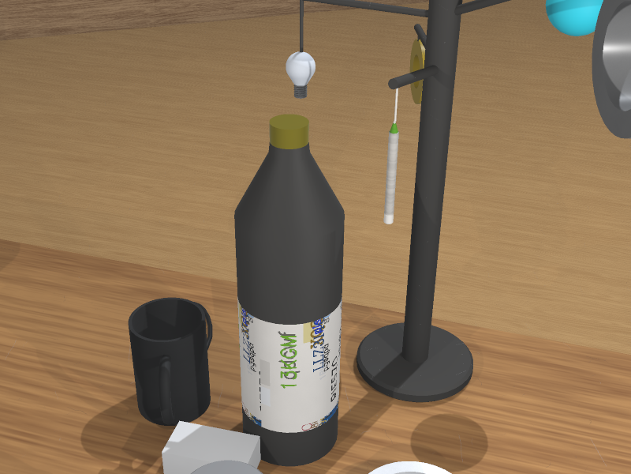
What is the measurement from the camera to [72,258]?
1073 mm

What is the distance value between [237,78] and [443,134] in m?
2.783

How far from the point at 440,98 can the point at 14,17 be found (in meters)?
3.483

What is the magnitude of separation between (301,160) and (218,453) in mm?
270

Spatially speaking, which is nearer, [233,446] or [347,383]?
[233,446]

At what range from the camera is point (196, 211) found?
98.78 inches

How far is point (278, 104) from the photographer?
3.222m

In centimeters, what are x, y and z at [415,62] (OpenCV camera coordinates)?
(9.6, -16.8, 84.1)

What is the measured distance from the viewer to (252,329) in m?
0.714

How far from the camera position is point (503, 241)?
2.382 metres

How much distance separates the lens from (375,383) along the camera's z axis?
0.859 m

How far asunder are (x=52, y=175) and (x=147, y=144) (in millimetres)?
350

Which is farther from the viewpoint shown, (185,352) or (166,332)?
(166,332)

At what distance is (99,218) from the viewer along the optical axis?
2466 millimetres

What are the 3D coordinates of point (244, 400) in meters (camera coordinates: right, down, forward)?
(-0.063, 0.144, 0.772)

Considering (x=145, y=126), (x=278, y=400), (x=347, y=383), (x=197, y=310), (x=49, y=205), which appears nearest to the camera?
(x=278, y=400)

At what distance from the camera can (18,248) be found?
1092mm
